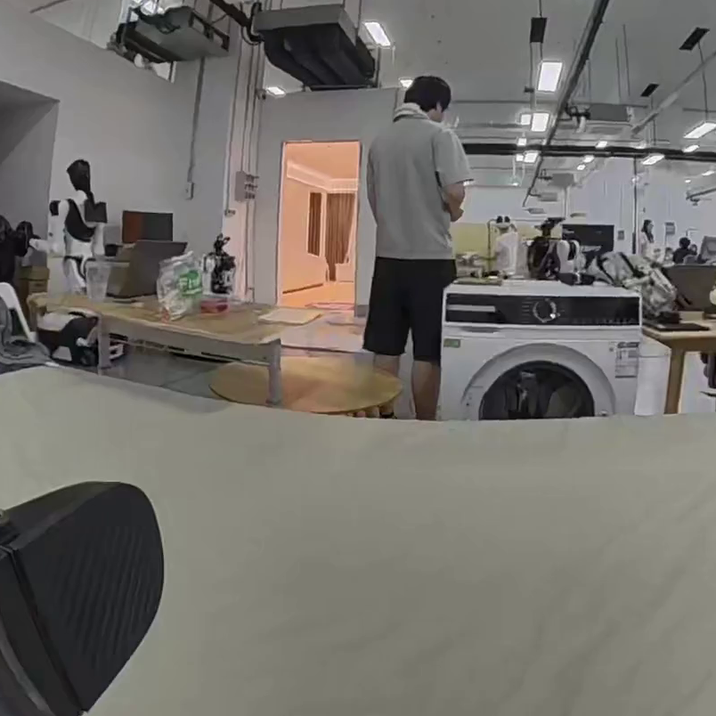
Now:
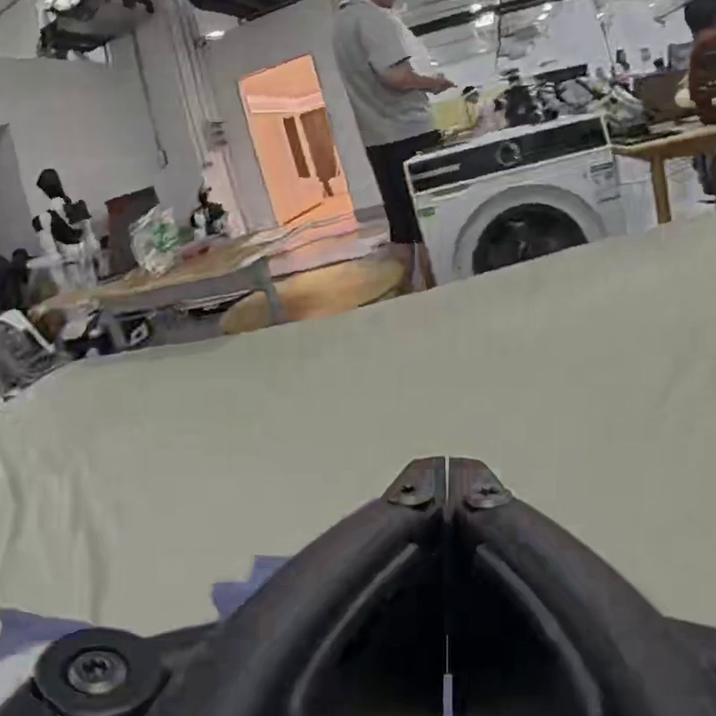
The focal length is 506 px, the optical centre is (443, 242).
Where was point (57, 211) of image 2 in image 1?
[77, 204]
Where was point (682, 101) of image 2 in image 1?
[715, 298]
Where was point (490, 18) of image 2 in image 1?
[533, 156]
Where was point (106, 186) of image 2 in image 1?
[129, 197]
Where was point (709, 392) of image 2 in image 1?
[714, 590]
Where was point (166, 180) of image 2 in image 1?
[187, 213]
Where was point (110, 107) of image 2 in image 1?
[157, 123]
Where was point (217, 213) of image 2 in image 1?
[228, 264]
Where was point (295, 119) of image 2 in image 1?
[322, 196]
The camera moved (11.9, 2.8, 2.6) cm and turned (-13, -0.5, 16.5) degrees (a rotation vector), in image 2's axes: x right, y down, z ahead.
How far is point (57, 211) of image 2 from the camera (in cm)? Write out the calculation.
In image 1: (77, 204)
Lens distortion: too large to triangulate
Depth by eye ≈ 309.6 cm
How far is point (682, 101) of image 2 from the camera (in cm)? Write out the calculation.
In image 1: (715, 298)
Lens distortion: too large to triangulate
Depth by eye ≈ 140.7 cm
